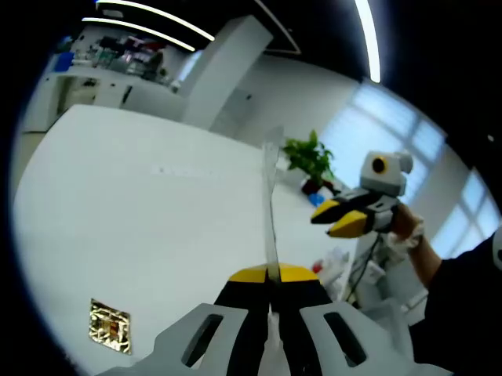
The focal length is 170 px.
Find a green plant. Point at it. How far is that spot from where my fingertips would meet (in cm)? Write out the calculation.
Where the fingertips would meet: at (263, 257), depth ≈ 12.4 cm
Green plant: at (309, 156), depth ≈ 101.0 cm
Ahead = object depth − fingertip depth = 101.0 − 12.4 = 88.6 cm
Right of the fingertips ≈ 27.3 cm
Down from the fingertips ≈ -28.2 cm
Distance = √(ahead² + right² + down²) = √(88.6² + 27.3² + (-28.2)²) = 96.9 cm
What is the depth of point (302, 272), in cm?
8.5
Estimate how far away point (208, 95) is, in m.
2.188
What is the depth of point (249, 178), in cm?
77.1
